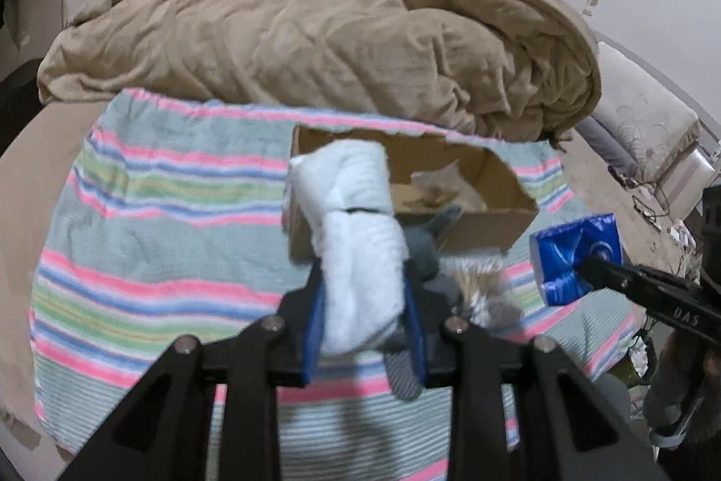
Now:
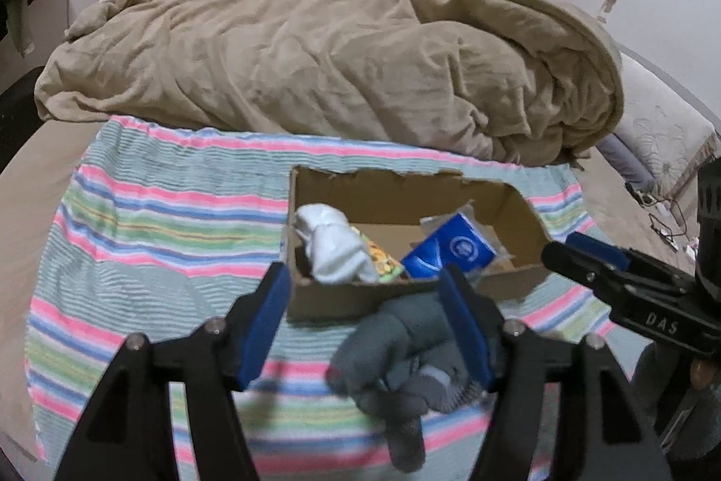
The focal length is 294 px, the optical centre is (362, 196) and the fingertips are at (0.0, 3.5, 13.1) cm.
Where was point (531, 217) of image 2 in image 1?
[509, 176]
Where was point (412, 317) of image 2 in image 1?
[410, 241]
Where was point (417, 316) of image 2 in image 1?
[413, 241]
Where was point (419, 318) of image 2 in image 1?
[415, 243]
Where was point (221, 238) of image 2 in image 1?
[227, 193]
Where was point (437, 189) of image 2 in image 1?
[423, 149]
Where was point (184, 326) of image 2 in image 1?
[195, 271]
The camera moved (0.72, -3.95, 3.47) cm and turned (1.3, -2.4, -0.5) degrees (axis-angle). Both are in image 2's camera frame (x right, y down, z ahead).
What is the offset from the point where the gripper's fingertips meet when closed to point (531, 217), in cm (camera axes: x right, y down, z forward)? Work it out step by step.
In image 1: (509, 176)
Lens distortion: too large to triangulate
Estimated depth ≈ 28.7 cm
Right of the camera ≈ 18.8 cm
Down from the camera ≈ 2.3 cm
From the fingertips = (right, down, depth) - fingertips = (18.8, 2.3, 28.7) - (0.0, 3.5, 13.1) = (18.8, -1.2, 15.6) cm
Between the fingers? no
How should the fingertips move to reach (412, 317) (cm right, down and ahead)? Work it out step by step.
In image 1: (410, 241)
Lens distortion: too large to triangulate
Estimated depth ≈ 18.1 cm
Right of the camera ≈ 3.3 cm
Down from the camera ≈ 8.0 cm
From the fingertips = (right, down, depth) - fingertips = (3.3, 8.0, 18.1) - (0.0, 3.5, 13.1) = (3.3, 4.5, 5.0) cm
Between the fingers? no
